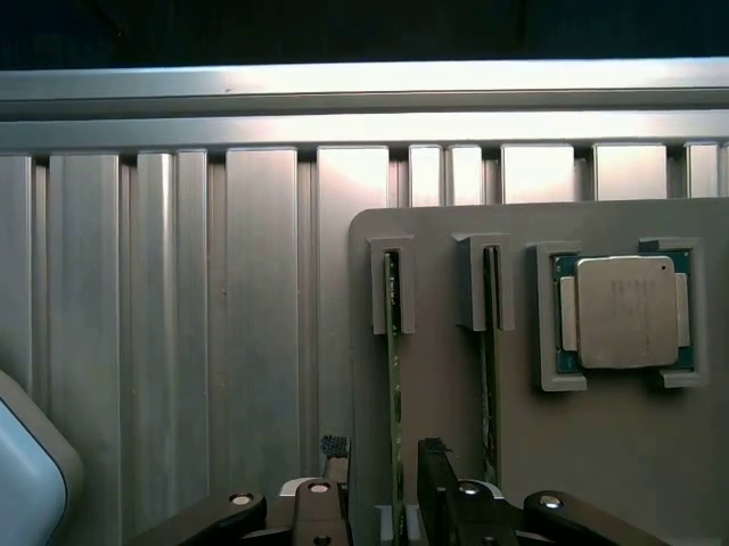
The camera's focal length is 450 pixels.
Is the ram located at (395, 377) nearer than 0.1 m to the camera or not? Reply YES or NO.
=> NO.
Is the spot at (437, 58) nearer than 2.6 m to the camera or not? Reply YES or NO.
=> YES.
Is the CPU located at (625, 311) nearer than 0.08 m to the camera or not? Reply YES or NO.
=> NO.
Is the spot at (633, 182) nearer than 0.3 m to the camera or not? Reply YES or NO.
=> YES.
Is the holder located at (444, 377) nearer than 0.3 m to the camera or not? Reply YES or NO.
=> YES.
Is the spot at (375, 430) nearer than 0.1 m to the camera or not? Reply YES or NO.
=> NO.
